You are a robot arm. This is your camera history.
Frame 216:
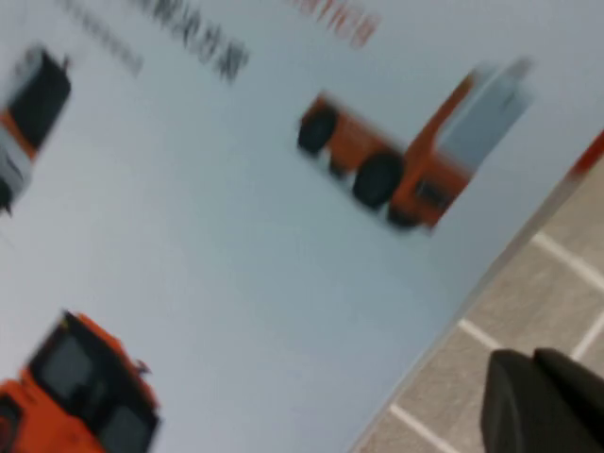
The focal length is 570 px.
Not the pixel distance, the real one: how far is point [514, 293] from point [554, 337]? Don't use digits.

Two centimetres

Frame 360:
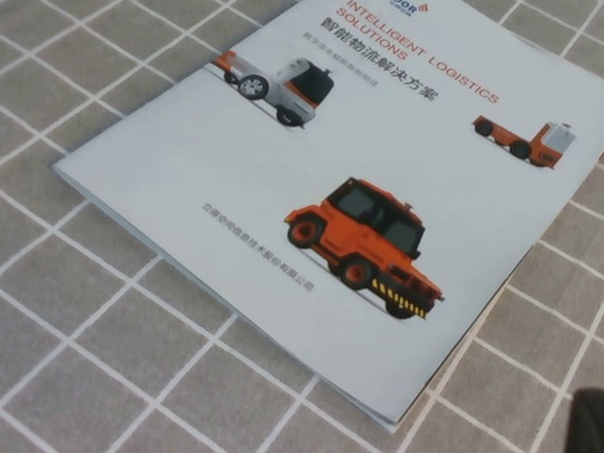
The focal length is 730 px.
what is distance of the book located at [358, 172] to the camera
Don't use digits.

Forty-one centimetres

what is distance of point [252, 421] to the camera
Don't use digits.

Thirty-two centimetres

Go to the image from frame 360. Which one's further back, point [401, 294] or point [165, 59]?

Point [165, 59]

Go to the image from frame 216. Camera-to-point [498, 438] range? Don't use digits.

Eleven centimetres

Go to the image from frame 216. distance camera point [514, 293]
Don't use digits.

Twenty-two centimetres

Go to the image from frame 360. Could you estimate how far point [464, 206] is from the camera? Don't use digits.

Forty-one centimetres

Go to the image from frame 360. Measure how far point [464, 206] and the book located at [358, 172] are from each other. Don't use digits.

Six centimetres

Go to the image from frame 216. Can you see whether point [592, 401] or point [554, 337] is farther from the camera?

Point [554, 337]

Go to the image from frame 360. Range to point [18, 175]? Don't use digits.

Thirty-eight centimetres

